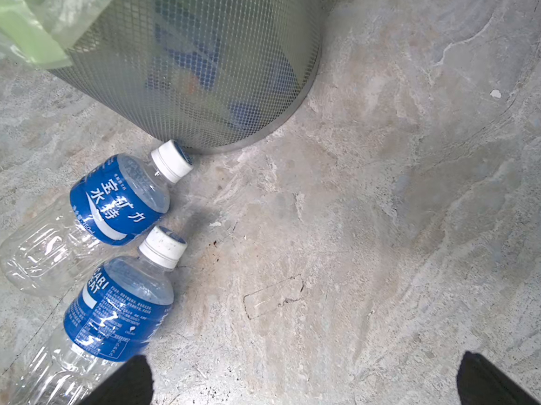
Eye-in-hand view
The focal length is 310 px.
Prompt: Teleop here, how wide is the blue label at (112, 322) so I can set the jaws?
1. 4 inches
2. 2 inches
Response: 2. 2 inches

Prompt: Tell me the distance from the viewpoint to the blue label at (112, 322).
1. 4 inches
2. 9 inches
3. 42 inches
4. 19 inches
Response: 2. 9 inches

